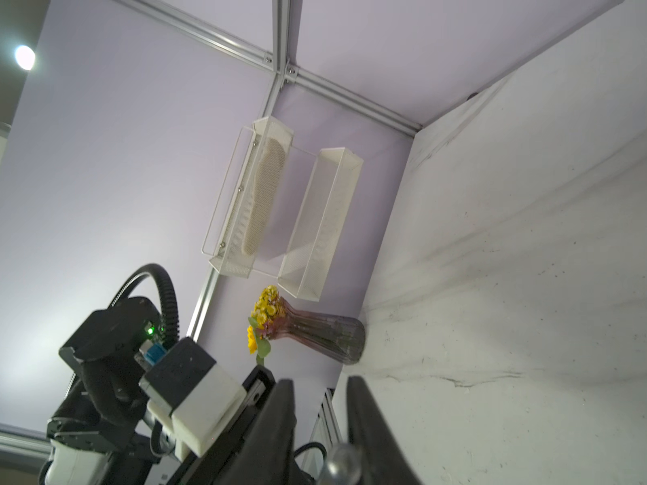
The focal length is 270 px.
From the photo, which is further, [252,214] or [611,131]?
[252,214]

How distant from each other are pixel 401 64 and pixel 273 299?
0.549 metres

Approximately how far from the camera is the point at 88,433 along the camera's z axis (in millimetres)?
238

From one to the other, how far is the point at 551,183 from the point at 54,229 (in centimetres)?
96.5

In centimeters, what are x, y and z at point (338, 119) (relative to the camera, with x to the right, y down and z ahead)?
(3.9, -31.2, 73.6)

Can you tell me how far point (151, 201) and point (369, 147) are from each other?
58.4cm

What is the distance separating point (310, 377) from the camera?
77.3 centimetres

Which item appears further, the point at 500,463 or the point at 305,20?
the point at 305,20

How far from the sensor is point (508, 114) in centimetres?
41.3

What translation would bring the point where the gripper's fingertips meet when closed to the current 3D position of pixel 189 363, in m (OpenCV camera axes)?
(-0.072, 0.013, 0.052)

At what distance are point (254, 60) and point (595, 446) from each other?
0.827 m

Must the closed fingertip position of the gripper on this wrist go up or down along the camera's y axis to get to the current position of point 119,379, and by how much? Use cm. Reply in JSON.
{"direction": "down", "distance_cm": 5.0}

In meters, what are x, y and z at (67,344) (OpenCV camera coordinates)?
(-0.196, 0.073, 0.203)

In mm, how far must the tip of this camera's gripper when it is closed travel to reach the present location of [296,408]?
789

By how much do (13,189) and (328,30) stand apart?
2.619 ft

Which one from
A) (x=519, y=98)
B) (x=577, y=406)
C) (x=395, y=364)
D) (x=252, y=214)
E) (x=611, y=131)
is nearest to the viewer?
(x=577, y=406)

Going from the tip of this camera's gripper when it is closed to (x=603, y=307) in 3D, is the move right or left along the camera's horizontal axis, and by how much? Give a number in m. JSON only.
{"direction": "right", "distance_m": 0.236}

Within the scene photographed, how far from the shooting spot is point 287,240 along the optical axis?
2.367 ft

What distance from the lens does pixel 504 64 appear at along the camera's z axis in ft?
1.517

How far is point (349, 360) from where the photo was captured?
0.652m

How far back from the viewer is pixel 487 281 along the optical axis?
358 mm

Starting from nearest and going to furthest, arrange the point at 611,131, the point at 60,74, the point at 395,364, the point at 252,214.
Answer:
1. the point at 611,131
2. the point at 395,364
3. the point at 252,214
4. the point at 60,74

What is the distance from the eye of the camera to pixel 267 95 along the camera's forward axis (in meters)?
0.694

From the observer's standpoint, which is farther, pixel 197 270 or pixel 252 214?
pixel 197 270

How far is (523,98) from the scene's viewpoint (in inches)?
15.40

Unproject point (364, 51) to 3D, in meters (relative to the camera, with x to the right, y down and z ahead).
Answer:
(0.084, -0.367, 0.556)

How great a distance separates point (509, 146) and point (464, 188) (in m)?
0.087
